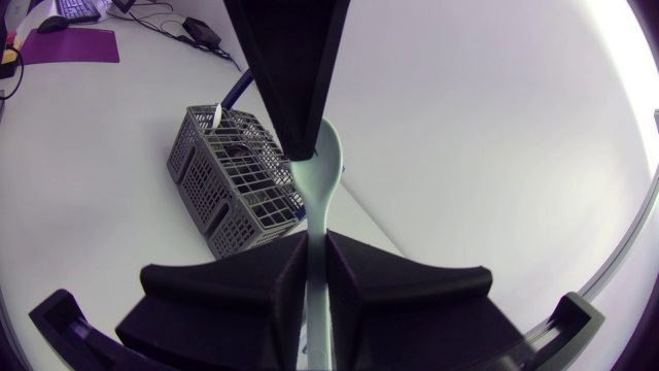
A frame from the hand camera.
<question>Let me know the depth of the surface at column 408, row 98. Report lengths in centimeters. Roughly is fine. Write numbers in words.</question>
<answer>Sixty-six centimetres</answer>
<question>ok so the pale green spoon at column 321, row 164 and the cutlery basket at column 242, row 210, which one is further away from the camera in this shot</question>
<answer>The cutlery basket</answer>
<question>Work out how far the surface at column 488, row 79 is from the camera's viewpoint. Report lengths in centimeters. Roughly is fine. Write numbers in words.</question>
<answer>Fifty-three centimetres</answer>
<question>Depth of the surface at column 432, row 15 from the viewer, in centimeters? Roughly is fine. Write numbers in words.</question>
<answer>Fifty-six centimetres</answer>
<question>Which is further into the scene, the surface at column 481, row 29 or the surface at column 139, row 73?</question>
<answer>The surface at column 481, row 29</answer>
